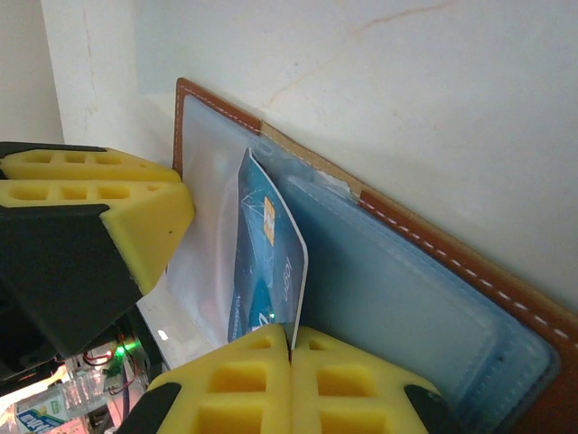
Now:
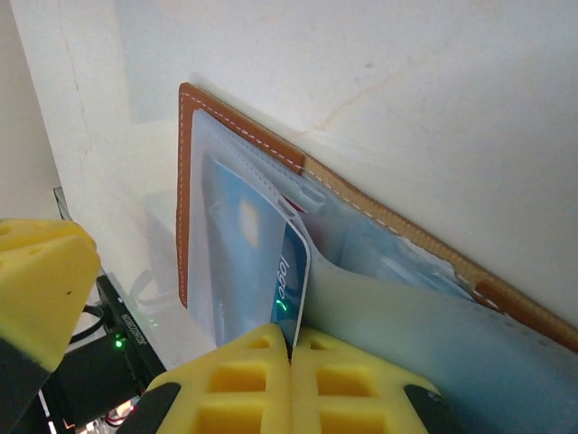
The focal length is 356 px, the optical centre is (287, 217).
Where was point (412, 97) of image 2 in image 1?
[318, 89]
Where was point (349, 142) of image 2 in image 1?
[283, 118]
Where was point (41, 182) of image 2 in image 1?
[47, 139]
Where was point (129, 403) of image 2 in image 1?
[110, 346]
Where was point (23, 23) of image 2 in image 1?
out of view
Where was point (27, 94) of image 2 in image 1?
[41, 54]
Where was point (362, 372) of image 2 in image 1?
on the gripper
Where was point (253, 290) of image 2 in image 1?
[215, 231]
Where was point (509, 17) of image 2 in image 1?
[365, 45]
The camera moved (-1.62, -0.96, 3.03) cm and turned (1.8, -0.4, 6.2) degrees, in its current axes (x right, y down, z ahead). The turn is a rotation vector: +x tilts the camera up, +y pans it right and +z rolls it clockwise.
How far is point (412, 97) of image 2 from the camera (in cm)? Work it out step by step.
Match in image 1: (318, 89)
Lens distortion: small
Without the rotation = (318, 89) rotated by (-1.8, 0.4, -6.2) degrees = (307, 99)
Parallax in x = 307 - 412 = -105 px
Pixels from centre = 307 - 287 = 20 px
Depth = (focal length × move right - pixels from centre × move ahead) / parallax = (356 × (-1.62) - 20 × 3.03) / (-105) = (-576.72 - 60.6) / (-105) = -637.32 / (-105) = 6.1 cm
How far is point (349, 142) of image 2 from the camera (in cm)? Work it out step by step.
Match in image 1: (283, 118)
Lens distortion: small
Without the rotation = (283, 118) rotated by (-1.8, 0.4, -6.2) degrees = (276, 131)
Parallax in x = 276 - 349 = -73 px
Pixels from centre = 276 - 287 = -11 px
Depth = (focal length × move right - pixels from centre × move ahead) / parallax = (356 × (-1.62) - (-11) × 3.03) / (-73) = (-576.72 - (-33.33)) / (-73) = -543.39 / (-73) = 7.4 cm
